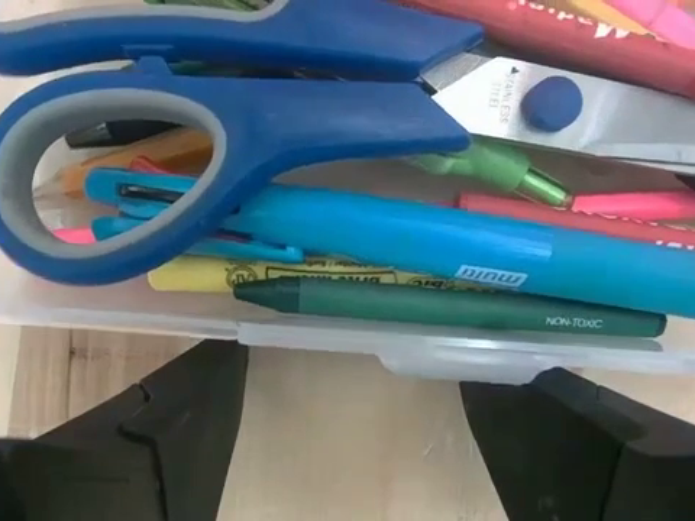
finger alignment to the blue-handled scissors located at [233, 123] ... left 0.8 inches, up 2.0 inches
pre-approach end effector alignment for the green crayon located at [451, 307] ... right 0.6 inches, up 0.7 inches
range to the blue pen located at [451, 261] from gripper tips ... 1.6 inches
